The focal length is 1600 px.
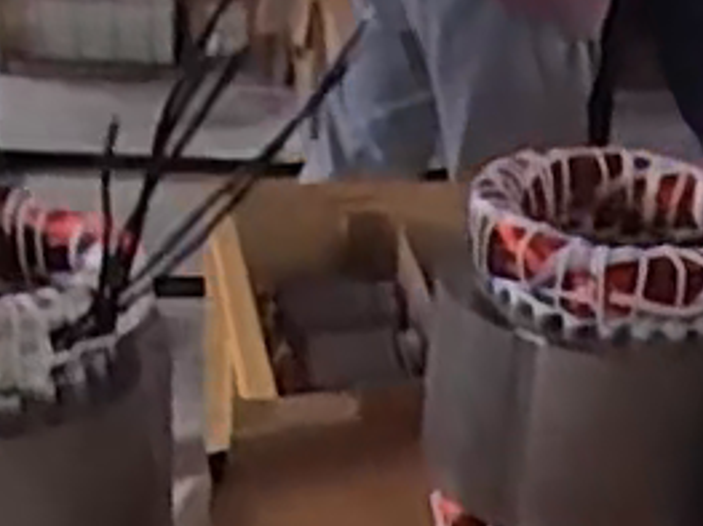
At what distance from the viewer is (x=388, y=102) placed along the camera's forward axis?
2420 mm

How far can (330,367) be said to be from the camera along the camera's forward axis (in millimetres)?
2098

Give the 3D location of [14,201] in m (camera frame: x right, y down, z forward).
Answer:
(-0.128, -0.023, 0.626)

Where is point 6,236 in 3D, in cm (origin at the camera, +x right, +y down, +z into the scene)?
(-13.2, -1.0, 63.3)

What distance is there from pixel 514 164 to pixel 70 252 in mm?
202

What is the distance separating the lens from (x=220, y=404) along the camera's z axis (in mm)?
2371

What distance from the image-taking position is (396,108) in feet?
7.839

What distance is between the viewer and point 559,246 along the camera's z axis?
2.028 ft

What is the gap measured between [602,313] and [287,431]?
0.649 feet

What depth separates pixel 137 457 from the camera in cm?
58.8

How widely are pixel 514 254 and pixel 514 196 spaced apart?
6.9 centimetres

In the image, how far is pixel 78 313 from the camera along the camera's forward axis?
54.1 cm

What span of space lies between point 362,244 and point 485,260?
5.247ft

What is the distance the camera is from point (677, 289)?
0.620 meters

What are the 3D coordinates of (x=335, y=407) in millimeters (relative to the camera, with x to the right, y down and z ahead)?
(-8, 70, 775)

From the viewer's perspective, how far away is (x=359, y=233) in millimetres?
2248

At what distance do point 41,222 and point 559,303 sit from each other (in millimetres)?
204

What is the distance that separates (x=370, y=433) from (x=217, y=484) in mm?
82
